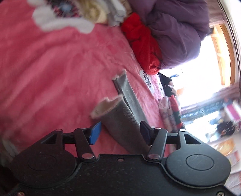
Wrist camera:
(1) What's the z-distance of the red garment @ (144, 45) from the camera? Tell me briefly.
Solution: Maybe 53.6 centimetres.
(2) Which one is farther, camera-wise: the purple duvet @ (177, 30) or the pink bed cover @ (52, 68)? Tell me briefly.
Solution: The purple duvet is more distant.
(3) Could you check if pixel (98, 46) is closer to the camera than 60 centimetres?
Solution: yes
(4) Work out how far pixel (139, 192) is from the camera's viewpoint. Tell me briefly.
Solution: Around 3.5 centimetres.
(5) Could you work out the distance between the pink bed cover @ (52, 68) and the red garment @ (144, 45)? Tell me briefly.
Solution: Roughly 50.3 centimetres.
